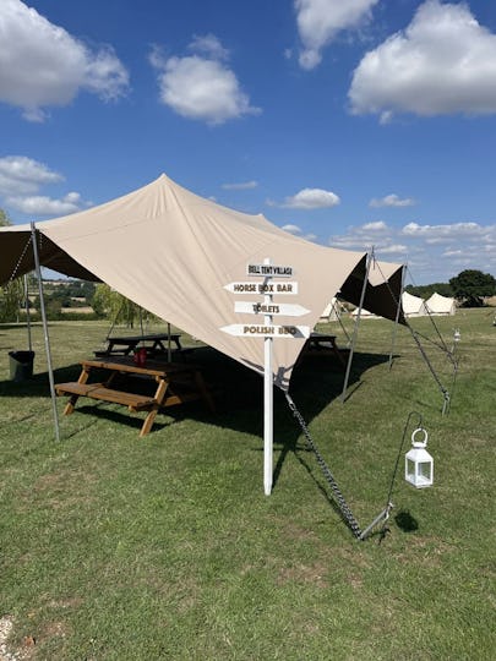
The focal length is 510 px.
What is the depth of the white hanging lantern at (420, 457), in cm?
326.4
